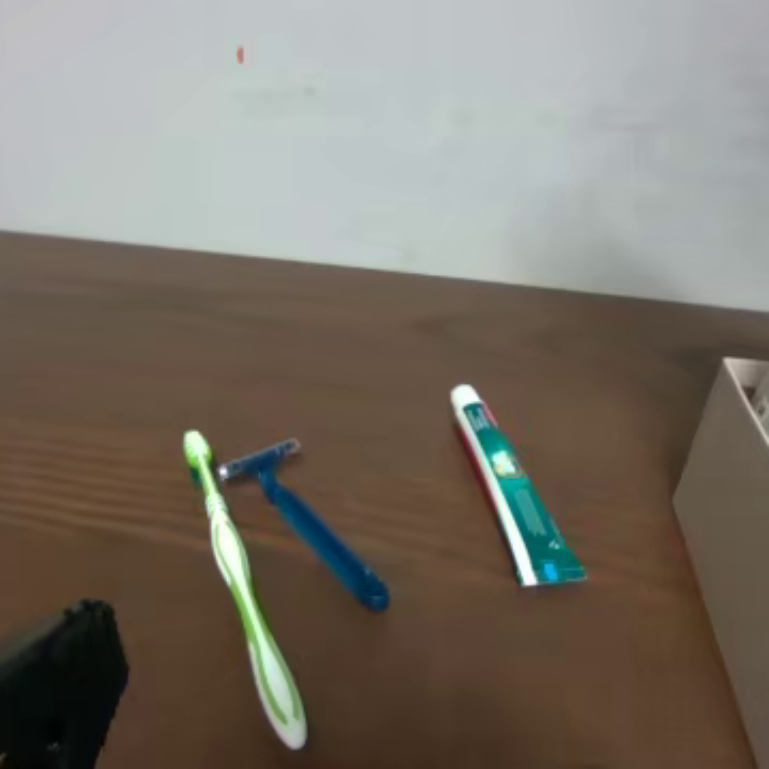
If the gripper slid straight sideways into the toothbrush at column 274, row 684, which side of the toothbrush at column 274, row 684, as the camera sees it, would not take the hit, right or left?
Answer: Left
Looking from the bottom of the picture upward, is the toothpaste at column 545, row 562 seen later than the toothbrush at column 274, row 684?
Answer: Yes
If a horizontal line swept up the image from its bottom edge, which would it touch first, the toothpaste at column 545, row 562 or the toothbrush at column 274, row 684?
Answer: The toothbrush
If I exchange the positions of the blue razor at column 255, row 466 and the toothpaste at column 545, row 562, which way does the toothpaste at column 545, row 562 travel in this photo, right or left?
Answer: Left
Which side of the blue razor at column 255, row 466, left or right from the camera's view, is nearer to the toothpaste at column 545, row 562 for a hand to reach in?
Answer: Right
